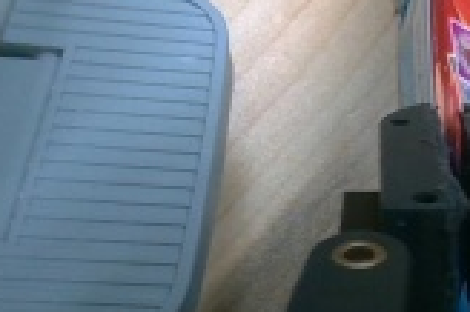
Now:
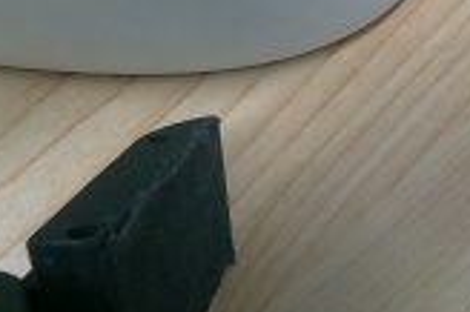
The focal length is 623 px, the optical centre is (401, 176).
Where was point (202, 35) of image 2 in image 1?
out of view
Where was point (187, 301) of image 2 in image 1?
on the gripper
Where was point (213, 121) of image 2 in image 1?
on the gripper
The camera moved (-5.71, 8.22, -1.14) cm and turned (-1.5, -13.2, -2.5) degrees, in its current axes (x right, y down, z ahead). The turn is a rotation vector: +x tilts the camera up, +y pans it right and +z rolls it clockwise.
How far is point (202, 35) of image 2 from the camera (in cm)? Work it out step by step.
Match in image 1: out of view, so can't triangulate
Depth by eye ≈ 10.2 cm
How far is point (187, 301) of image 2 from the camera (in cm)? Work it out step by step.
Match in image 1: it moves with the camera, so can't triangulate
Depth by eye ≈ 8.1 cm
